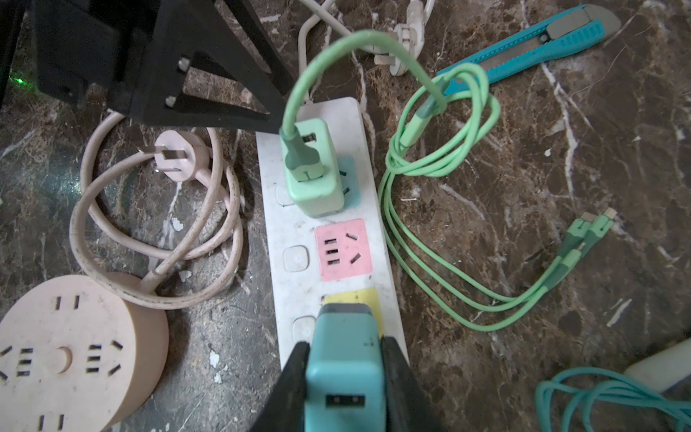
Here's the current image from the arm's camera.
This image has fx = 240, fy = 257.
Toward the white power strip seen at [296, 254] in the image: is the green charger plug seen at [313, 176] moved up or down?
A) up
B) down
B) down
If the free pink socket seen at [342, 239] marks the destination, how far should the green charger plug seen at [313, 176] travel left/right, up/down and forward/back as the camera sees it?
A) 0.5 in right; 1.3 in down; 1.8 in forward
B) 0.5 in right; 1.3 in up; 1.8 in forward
A) 0.5 in right; 1.3 in down; 1.8 in forward
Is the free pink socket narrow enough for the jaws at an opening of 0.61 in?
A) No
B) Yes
A) No
